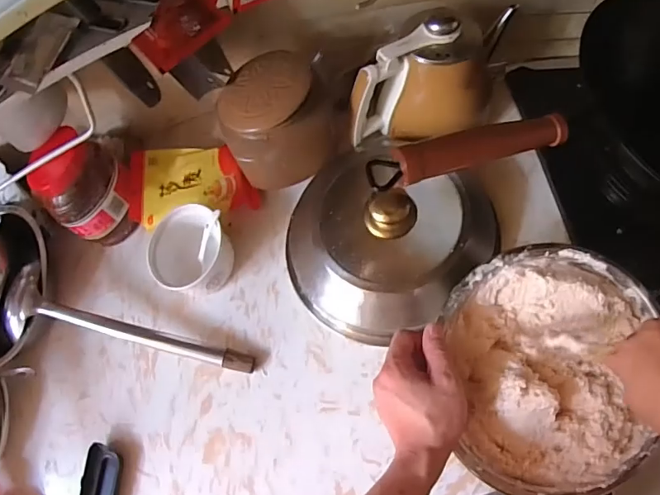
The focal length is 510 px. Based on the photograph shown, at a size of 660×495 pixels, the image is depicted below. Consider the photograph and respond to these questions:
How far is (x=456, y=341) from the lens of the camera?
460 mm

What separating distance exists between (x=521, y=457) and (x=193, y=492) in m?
0.379

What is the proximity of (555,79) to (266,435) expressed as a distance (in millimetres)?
591

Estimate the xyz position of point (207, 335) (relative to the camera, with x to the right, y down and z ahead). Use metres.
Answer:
(-0.147, 0.095, 0.584)

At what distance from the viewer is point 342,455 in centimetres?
50.6

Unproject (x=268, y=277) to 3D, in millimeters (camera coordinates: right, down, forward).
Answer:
(-73, 33, 599)

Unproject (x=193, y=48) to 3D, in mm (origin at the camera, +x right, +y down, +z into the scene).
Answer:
(-116, -154, 368)

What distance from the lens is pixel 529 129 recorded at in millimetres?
399

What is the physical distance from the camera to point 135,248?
0.675 meters

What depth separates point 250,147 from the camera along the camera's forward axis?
0.563m

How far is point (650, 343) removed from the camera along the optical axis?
283 millimetres

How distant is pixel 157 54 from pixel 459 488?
49.7 cm

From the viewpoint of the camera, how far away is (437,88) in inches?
21.69

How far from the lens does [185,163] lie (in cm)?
65.9

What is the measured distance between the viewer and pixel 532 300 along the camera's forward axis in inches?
17.85
